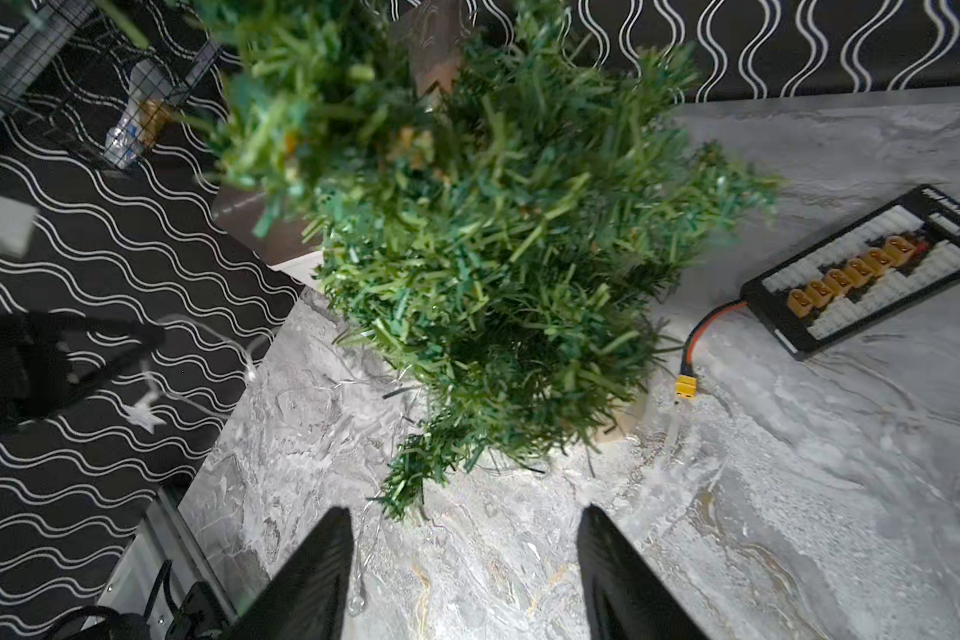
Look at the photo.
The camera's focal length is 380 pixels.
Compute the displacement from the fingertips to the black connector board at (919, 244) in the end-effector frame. 327 mm to the right, 4 mm up and 212 mm forward from the fingertips.
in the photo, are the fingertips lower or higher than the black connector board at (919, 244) The fingertips are lower in the photo.
